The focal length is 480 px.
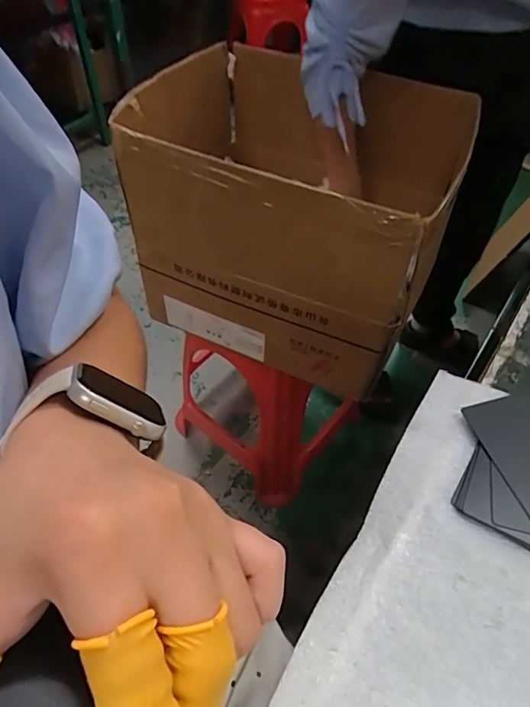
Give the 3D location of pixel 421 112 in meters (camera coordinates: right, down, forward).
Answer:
(0.225, -0.345, 0.688)

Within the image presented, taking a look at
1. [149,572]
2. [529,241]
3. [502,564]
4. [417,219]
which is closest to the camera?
[149,572]

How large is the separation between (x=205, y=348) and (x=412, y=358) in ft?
2.324

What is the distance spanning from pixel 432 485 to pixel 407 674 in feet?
0.352

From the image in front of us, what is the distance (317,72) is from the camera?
24.26 inches

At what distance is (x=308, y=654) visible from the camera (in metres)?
0.248

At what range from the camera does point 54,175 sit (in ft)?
0.657

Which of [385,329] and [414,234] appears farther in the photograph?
[385,329]

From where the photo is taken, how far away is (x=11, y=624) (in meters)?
0.130

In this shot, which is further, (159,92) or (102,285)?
(159,92)

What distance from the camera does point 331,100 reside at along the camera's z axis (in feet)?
2.067

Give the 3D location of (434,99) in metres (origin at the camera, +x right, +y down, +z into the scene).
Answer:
(0.221, -0.331, 0.626)

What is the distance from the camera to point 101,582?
119 mm

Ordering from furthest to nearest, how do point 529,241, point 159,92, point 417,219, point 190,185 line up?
point 529,241 > point 159,92 > point 190,185 > point 417,219

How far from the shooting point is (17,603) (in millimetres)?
128

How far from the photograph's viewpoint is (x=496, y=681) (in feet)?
0.792

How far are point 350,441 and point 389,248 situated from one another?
686 millimetres

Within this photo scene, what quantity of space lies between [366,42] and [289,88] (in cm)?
25.3

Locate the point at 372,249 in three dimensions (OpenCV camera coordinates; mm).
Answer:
(118, -115, 530)

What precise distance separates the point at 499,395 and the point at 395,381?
0.961 meters

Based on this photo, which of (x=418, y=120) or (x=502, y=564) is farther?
(x=418, y=120)

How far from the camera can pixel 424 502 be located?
0.301 meters

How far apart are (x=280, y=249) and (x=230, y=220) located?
0.071m
